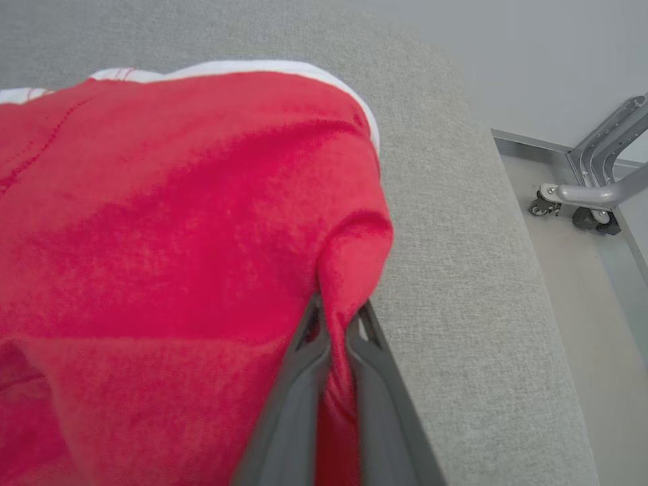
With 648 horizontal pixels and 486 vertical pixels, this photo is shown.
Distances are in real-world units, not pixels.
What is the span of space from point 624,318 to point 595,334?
4.08 inches

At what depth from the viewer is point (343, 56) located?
252 millimetres

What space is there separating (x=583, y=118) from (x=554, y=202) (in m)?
0.20

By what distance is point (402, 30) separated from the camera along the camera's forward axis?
30.8cm

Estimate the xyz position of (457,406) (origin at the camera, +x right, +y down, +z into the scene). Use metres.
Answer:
(0.059, 0.073, 0.141)

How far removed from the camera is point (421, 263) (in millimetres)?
175

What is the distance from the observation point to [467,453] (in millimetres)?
132

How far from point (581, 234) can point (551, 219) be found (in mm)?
81

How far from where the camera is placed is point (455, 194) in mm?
209

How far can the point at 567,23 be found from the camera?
56.1cm

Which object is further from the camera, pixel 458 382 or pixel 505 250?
pixel 505 250

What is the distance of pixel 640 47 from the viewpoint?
0.58 meters

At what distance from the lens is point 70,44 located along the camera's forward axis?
19.1cm

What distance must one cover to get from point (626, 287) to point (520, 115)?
0.46m

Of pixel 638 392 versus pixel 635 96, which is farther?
pixel 635 96

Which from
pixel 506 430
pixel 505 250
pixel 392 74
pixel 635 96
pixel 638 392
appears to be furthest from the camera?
pixel 635 96

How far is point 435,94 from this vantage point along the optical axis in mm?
262

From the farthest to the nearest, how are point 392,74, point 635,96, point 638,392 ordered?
point 635,96
point 638,392
point 392,74

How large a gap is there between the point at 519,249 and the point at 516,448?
11.3 cm

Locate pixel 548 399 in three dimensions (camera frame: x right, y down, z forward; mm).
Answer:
(111, 77, 154)

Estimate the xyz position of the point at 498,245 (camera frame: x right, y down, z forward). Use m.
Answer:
(0.105, 0.001, 0.198)

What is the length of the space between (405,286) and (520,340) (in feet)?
0.22

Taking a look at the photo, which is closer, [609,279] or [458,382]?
[458,382]
